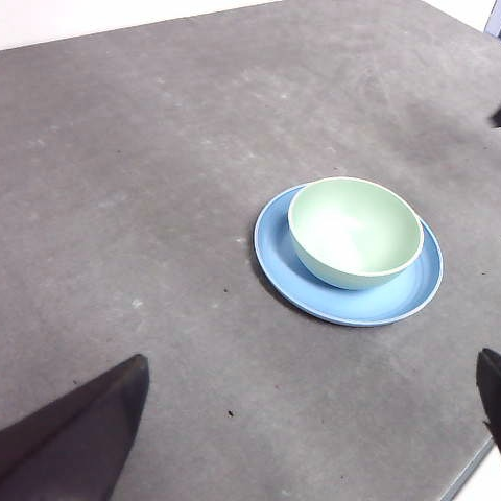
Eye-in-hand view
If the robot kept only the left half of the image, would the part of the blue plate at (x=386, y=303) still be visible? no
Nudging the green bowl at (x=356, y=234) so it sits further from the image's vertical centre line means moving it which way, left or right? right
